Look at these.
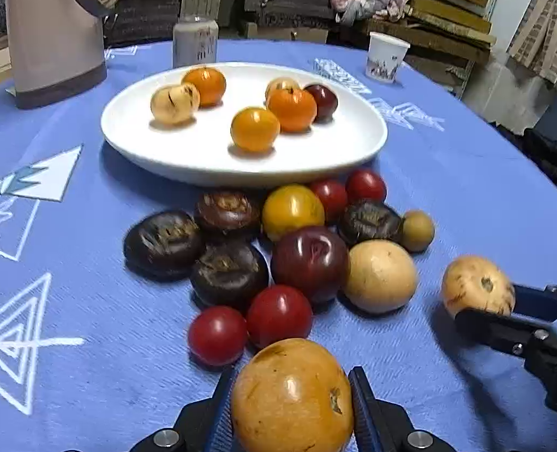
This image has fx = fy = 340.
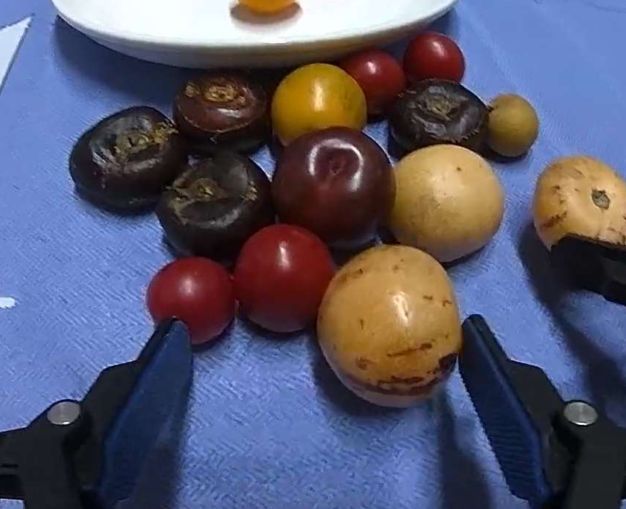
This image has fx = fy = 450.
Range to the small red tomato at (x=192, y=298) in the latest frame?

12.5 cm.

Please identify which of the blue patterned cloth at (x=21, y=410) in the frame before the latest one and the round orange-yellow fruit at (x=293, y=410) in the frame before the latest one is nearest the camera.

The round orange-yellow fruit.

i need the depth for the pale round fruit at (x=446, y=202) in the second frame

14.2 cm.

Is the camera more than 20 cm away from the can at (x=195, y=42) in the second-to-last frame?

Yes.

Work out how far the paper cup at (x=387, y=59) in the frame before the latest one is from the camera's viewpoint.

51.5 cm.

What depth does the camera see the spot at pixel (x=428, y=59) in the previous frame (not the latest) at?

138.4 cm.

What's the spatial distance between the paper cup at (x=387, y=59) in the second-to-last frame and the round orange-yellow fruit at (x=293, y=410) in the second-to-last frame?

58.5 cm.

